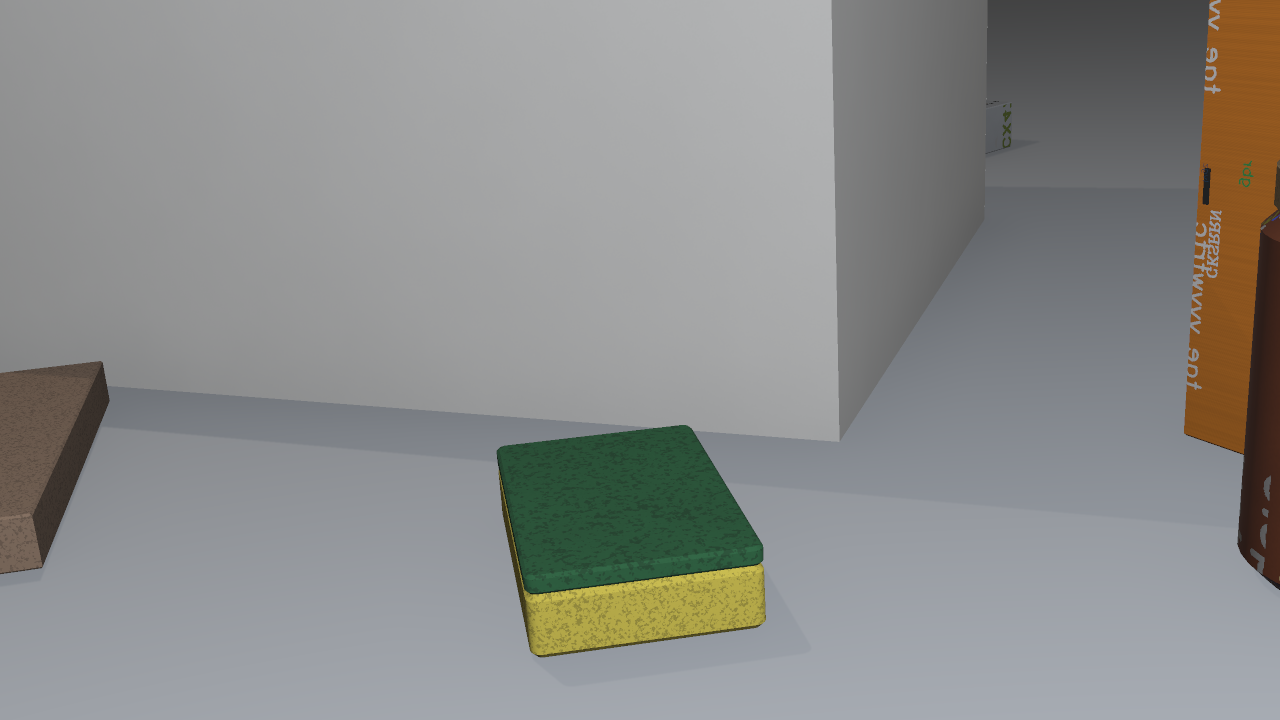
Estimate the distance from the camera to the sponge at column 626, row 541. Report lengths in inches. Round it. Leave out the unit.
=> 16
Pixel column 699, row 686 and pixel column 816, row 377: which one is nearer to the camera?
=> pixel column 699, row 686
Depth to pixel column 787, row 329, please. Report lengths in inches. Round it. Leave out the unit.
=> 21
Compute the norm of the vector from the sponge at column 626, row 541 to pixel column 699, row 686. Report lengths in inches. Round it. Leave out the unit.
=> 2
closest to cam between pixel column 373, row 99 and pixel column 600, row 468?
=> pixel column 600, row 468
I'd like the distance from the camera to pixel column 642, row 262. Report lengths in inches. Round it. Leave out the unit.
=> 22
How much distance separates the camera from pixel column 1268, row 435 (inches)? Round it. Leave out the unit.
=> 16
